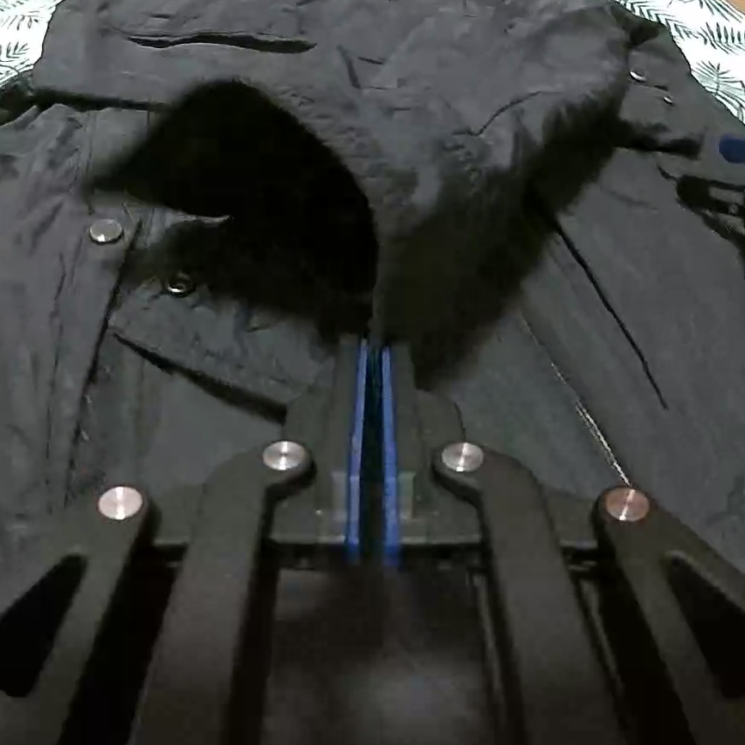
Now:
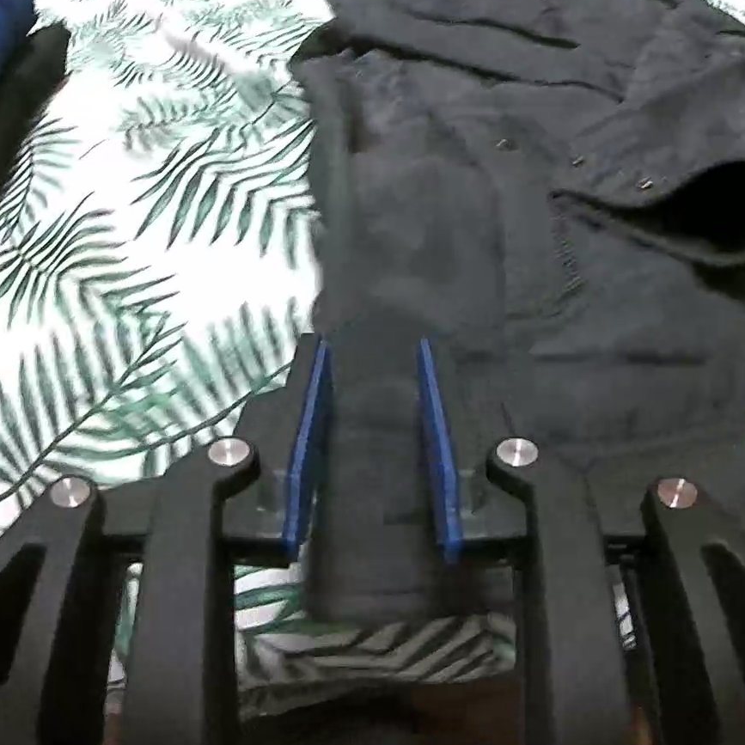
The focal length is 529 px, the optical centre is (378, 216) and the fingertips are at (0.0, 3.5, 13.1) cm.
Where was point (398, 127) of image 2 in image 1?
[25, 217]
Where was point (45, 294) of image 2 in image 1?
out of view
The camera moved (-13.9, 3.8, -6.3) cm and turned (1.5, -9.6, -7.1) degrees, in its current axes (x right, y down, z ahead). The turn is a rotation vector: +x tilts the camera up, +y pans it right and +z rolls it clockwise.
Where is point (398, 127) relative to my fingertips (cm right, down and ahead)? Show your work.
Same point in image 1: (25, 217)
Lens distortion: too large to triangulate
Depth ≈ 26.6 cm
Right of the camera = (x - centre x) * depth / focal length = (398 - 378) * 26.6 / 529 = 1.0 cm
Down from the camera = (y - centre y) * depth / focal length = (127 - 216) * 26.6 / 529 = -4.5 cm
Offset = (right, down, depth) - fingertips = (1.0, -4.5, 26.6) - (0.0, 3.5, 13.1) = (1.0, -8.0, 13.5) cm
Would the fingertips close on that exact spot? no
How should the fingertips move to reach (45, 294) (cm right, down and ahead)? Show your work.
Same point in image 1: out of view, so can't triangulate
Depth ≈ 19.0 cm
Right of the camera ≈ -14.1 cm
Down from the camera ≈ 3.3 cm
Offset = (right, down, depth) - fingertips = (-14.1, 3.3, 19.0) - (0.0, 3.5, 13.1) = (-14.1, -0.2, 5.9) cm
Would the fingertips close on that exact spot? no
